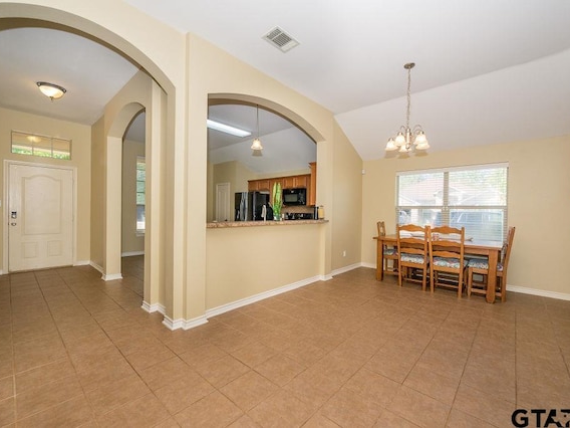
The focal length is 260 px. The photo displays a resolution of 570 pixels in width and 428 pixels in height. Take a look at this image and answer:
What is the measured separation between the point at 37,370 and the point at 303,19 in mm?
3791

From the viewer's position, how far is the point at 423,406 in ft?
5.52

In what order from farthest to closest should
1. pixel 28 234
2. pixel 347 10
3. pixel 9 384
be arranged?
pixel 28 234 → pixel 347 10 → pixel 9 384

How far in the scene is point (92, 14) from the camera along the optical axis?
2.18 m

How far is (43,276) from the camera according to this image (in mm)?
4724

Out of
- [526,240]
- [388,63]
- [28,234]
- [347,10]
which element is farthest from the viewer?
[28,234]

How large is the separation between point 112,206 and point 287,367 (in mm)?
4145

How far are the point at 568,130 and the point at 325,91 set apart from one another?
3602 mm

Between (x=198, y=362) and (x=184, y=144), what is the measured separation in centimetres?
210

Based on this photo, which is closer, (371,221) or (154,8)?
(154,8)

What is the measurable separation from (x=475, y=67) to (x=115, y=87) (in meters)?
5.12

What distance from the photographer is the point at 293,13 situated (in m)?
2.45

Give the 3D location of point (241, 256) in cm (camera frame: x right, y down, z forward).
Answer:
(-57, 56, 343)

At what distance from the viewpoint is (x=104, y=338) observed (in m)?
2.56

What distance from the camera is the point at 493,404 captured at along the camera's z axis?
169cm

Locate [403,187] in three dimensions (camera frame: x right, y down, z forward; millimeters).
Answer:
(2510, -559, 5408)

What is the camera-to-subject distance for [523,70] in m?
3.25

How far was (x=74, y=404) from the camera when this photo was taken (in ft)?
5.58

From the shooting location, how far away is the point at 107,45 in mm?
2785

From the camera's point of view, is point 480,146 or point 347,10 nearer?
point 347,10

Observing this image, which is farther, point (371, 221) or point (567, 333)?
point (371, 221)

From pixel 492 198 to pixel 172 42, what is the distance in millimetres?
5278

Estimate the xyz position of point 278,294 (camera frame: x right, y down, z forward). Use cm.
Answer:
(-9, 120, 386)
